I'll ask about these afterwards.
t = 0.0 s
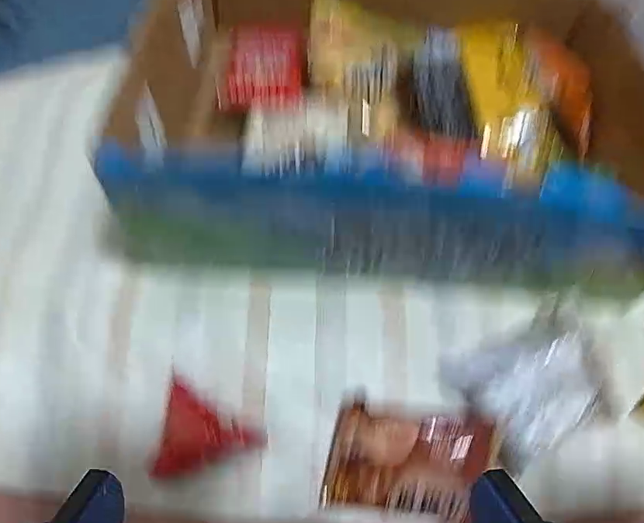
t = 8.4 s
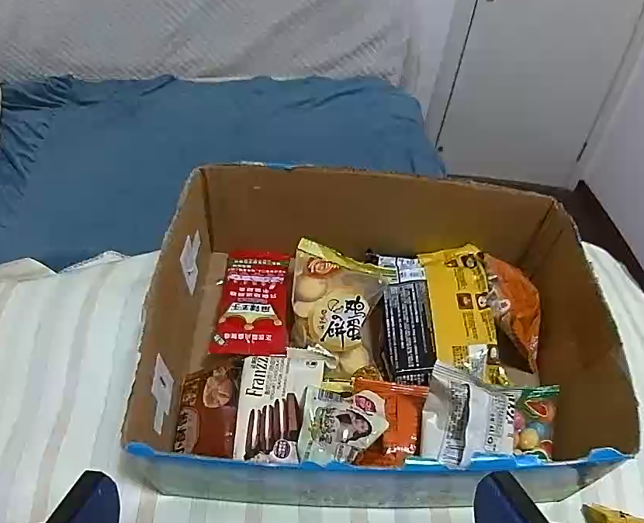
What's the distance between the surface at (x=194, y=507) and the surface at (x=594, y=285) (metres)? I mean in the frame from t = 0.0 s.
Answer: 0.268 m
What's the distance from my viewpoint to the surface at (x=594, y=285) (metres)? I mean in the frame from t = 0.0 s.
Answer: 0.267 m
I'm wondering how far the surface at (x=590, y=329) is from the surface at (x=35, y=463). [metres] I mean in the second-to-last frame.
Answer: 0.339 m
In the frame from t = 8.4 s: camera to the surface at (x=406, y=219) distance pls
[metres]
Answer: 0.424 m
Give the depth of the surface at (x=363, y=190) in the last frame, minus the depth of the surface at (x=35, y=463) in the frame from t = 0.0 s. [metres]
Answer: 0.194 m
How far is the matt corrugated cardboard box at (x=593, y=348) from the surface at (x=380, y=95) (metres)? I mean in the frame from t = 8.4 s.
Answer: 1.309 m
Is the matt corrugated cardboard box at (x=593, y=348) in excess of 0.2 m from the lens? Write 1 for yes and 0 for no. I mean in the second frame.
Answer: 1
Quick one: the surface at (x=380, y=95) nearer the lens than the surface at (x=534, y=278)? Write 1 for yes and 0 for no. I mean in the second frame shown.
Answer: 0
